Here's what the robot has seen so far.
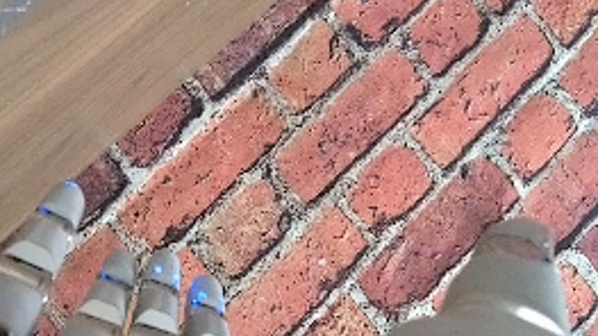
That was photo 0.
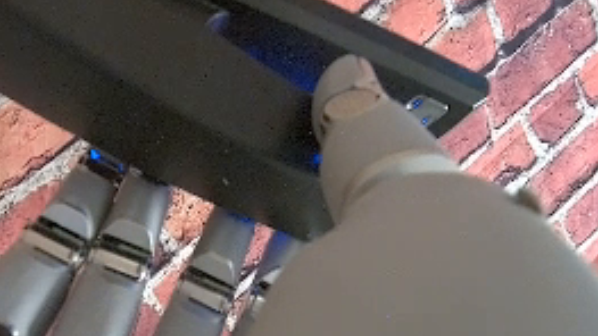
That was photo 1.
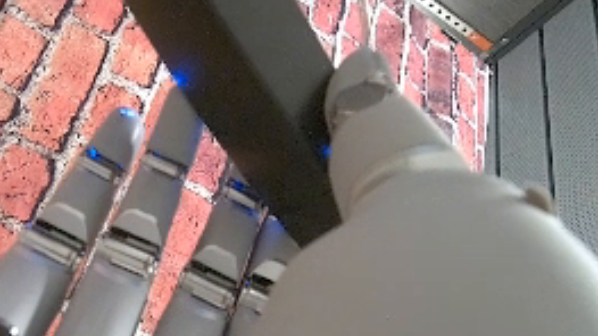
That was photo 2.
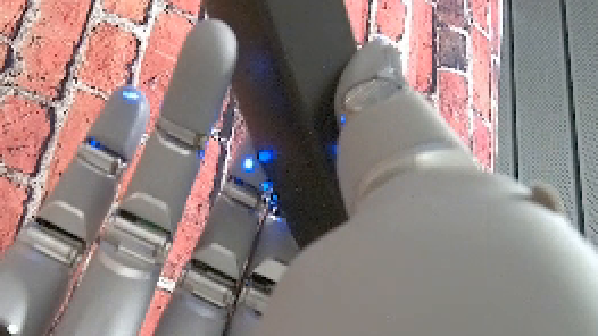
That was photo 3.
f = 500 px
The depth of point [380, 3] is 91.6 centimetres.
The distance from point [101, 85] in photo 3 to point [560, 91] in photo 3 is 157.2 centimetres.
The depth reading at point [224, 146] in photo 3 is 64.7 centimetres.
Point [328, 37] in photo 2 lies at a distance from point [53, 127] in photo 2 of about 51.3 centimetres.
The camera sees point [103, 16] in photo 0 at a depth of 29.5 centimetres.
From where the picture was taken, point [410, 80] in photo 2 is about 101.6 centimetres away.
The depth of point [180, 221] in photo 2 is 60.9 centimetres.
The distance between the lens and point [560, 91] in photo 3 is 179.3 centimetres.
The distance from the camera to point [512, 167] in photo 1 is 68.1 centimetres.
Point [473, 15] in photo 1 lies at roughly 64.5 centimetres from the camera.
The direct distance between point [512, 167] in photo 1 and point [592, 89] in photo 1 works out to 14.5 centimetres.
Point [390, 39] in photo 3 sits 89.3 centimetres from the camera.
